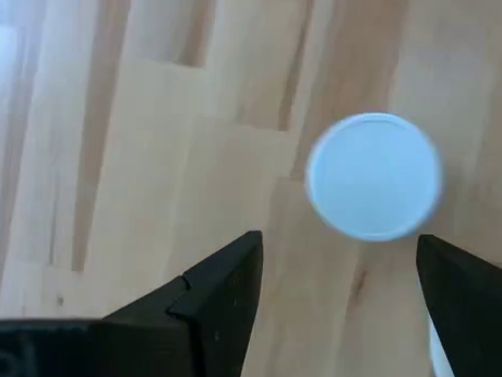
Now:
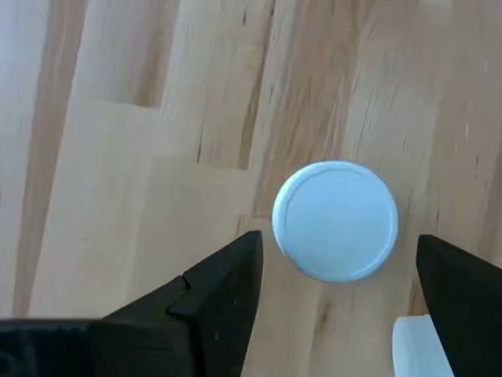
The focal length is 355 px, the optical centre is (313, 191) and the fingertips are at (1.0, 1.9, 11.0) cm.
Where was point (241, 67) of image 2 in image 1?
[285, 24]
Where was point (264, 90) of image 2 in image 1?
[308, 48]
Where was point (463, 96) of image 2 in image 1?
out of view
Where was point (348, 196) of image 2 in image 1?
[387, 150]
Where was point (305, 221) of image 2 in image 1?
[339, 175]
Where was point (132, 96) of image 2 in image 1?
[178, 56]
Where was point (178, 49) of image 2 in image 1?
[222, 7]
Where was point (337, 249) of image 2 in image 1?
[373, 206]
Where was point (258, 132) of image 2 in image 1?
[300, 92]
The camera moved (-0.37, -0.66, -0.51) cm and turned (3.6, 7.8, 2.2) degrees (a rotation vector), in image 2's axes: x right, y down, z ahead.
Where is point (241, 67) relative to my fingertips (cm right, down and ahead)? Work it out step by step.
Same point in image 1: (285, 24)
Lens distortion: small
With the camera's turn undone = (285, 24) rotated by (-3.6, -7.8, -2.2) degrees = (231, 49)
Shift in y = 49 − 67 = -18 px
Pixels from centre = 49 − 191 = -142 px
Depth = (focal length × move down − pixels from centre × move ahead) / shift = (355 × (-0.66) − (-142) × (-0.51)) / (-18) = (-234.3 − 72.42) / (-18) = -306.72 / (-18) = 17.0 cm
Right of the camera = (x − centre x) × depth / focal length = (241 − 313) × 17.0 / 355 = -3.4 cm
Down from the camera = (y − centre y) × depth / focal length = (67 − 191) × 17.0 / 355 = -5.9 cm
From the fingertips = (right, down, depth) − fingertips = (-3.4, -5.9, 17.0) − (1.0, 1.9, 11.0) = (-4.4, -7.8, 6.0) cm
Between the fingers? no
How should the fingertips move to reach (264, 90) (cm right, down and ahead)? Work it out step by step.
Same point in image 1: (308, 48)
Lens distortion: small
With the camera's turn undone = (308, 48) rotated by (-3.6, -7.8, -2.2) degrees = (255, 73)
Shift in y = 73 − 90 = -17 px
Pixels from centre = 73 − 191 = -118 px
Depth = (focal length × move down − pixels from centre × move ahead) / shift = (355 × (-0.66) − (-118) × (-0.51)) / (-17) = (-234.3 − 60.18) / (-17) = -294.48 / (-17) = 17.3 cm
Right of the camera = (x − centre x) × depth / focal length = (264 − 313) × 17.3 / 355 = -2.4 cm
Down from the camera = (y − centre y) × depth / focal length = (90 − 191) × 17.3 / 355 = -4.9 cm
From the fingertips = (right, down, depth) − fingertips = (-2.4, -4.9, 17.3) − (1.0, 1.9, 11.0) = (-3.4, -6.8, 6.3) cm
Between the fingers? no
